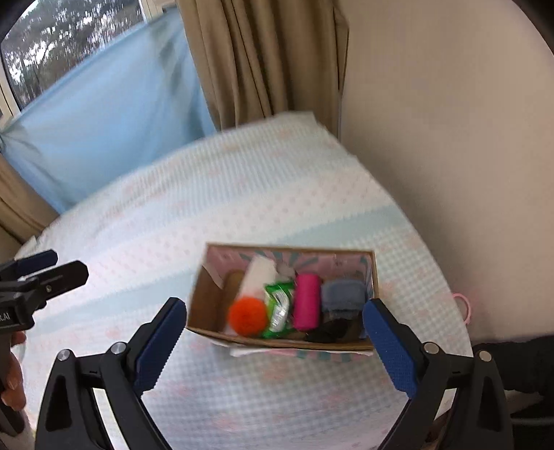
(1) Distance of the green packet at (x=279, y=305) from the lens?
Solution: Close to 36.7 cm.
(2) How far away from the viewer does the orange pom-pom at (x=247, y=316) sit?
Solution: The camera is 35.8 cm from the orange pom-pom at (x=247, y=316).
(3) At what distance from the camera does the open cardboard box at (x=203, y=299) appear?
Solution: That's 38.3 cm.
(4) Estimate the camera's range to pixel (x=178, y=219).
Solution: I'd estimate 59.5 cm.
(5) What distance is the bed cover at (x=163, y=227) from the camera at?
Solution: Depth: 58.7 cm.
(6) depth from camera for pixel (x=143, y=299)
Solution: 46.1 cm or so.
